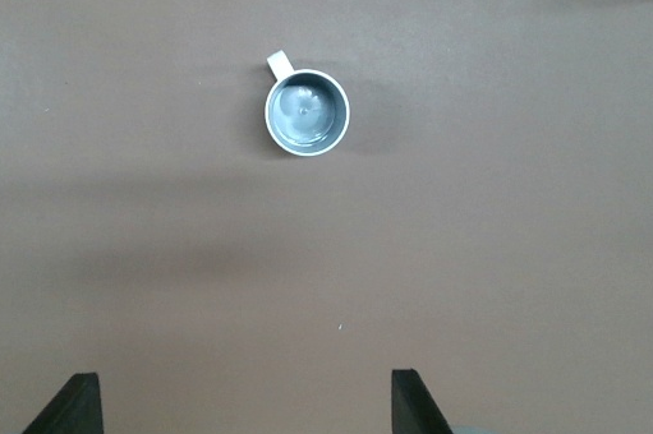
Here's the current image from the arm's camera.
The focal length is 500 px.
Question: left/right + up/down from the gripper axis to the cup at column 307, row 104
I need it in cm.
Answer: 4 centimeters right / 12 centimeters up

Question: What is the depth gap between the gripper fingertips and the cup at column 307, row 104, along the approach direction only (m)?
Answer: 0.41 meters

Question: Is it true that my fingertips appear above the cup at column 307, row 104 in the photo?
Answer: no

